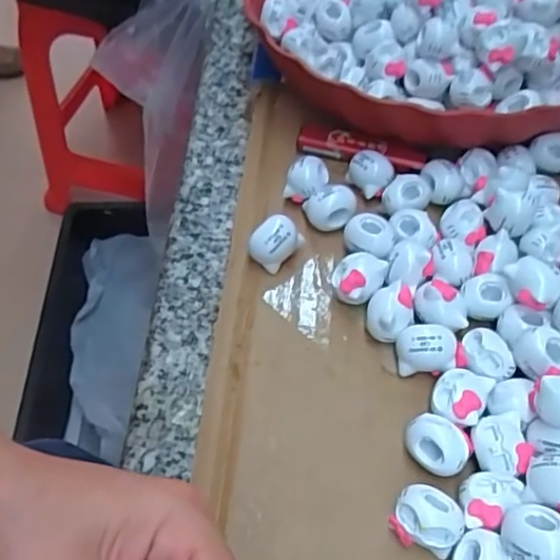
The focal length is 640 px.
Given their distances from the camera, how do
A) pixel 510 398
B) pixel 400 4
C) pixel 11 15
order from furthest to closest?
pixel 11 15
pixel 400 4
pixel 510 398

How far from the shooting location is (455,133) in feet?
1.095

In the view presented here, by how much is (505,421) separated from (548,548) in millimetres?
56

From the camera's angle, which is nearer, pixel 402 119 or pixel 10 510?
pixel 10 510

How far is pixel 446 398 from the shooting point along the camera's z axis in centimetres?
26.6

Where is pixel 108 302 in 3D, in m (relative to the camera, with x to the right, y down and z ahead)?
(-0.310, 0.041, 1.158)

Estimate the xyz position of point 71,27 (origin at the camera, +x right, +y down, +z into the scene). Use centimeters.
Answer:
(-31.1, -37.5, 97.2)

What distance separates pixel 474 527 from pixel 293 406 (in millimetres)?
89

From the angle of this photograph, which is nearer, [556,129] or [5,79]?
[556,129]

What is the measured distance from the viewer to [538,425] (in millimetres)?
254

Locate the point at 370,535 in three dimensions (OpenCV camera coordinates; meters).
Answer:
(0.036, 0.100, 0.247)

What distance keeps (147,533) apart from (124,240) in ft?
3.204

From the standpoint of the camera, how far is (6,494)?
0.190 meters

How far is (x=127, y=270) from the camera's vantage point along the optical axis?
1.150m

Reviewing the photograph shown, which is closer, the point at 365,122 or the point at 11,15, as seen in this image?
the point at 365,122

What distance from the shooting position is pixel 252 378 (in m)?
0.289

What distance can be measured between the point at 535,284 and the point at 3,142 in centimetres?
149.0

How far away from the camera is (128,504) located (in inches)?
7.61

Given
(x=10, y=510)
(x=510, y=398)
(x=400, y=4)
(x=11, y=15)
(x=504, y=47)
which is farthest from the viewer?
(x=11, y=15)

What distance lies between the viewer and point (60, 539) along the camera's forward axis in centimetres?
18.4

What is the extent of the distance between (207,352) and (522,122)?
196 millimetres

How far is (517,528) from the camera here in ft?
0.730

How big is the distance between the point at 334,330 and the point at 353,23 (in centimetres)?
19.3
